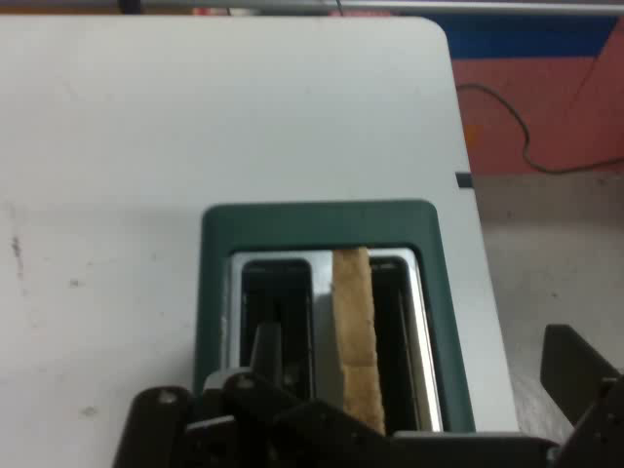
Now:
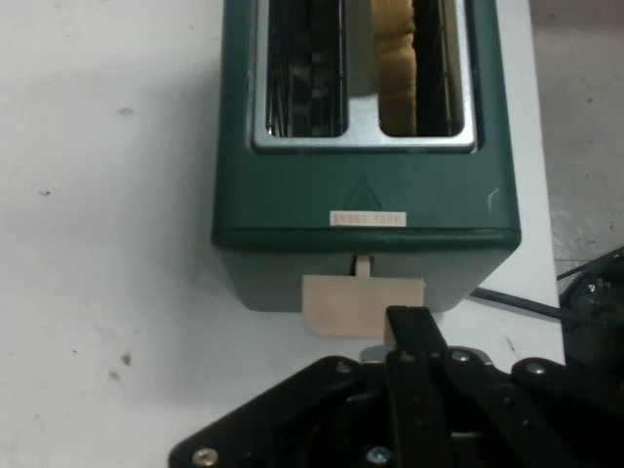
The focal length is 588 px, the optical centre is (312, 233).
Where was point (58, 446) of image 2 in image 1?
out of view
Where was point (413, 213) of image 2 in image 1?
out of view
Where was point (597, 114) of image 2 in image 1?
[561, 309]
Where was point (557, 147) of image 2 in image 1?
[527, 343]
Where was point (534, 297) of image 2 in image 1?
out of view
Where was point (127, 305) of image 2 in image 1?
out of view
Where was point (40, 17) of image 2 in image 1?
[8, 304]
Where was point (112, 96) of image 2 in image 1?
[76, 393]
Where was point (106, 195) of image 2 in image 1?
out of view
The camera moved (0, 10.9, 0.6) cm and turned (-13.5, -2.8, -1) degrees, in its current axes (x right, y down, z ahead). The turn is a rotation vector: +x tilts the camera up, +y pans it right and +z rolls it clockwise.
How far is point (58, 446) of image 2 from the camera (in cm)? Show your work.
In image 1: out of view, so can't triangulate
Depth ≈ 36.0 cm
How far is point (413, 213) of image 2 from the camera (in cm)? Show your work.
In image 1: out of view, so can't triangulate
Depth ≈ 23.2 cm
